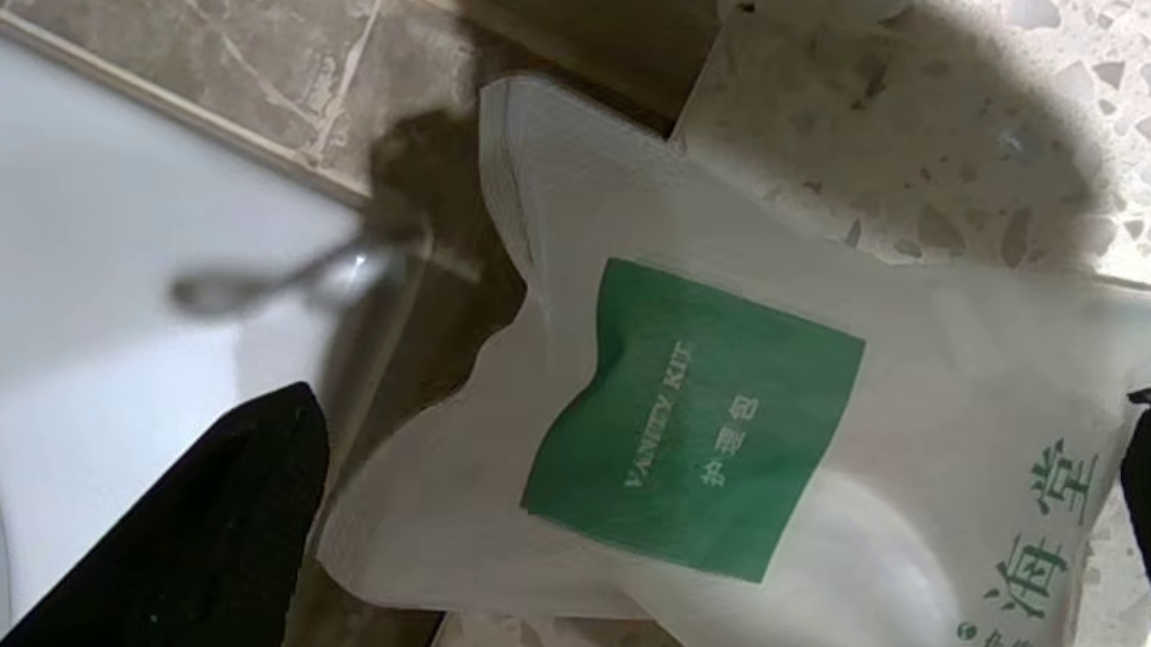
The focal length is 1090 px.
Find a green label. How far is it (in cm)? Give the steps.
Pixel: (661, 462)
Edges: (645, 554), (740, 297)
Size in pixels = sqrt((740 - 645)^2 + (554 - 297)^2) = 274 px
Physical size ≈ 3.3 cm
Depth = focal length * physical size / size in pixels = 1090 * 3.3 / 274 = 13.1 cm
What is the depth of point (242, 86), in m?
0.395
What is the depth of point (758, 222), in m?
0.134
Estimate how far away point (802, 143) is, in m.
0.136
